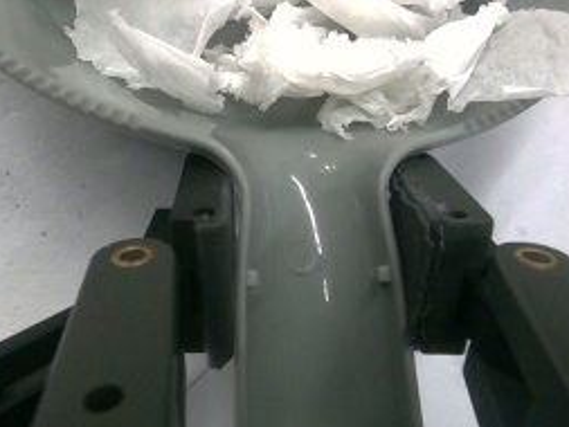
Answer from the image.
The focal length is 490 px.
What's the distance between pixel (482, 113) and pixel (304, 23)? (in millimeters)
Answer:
about 41 mm
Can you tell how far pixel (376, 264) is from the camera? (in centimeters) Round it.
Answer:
about 9 cm
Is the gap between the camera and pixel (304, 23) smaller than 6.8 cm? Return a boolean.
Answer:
false
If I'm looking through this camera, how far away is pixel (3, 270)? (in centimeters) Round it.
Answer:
about 11 cm
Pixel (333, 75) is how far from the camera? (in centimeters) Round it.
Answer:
about 10 cm
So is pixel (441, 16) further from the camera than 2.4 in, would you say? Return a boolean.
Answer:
true
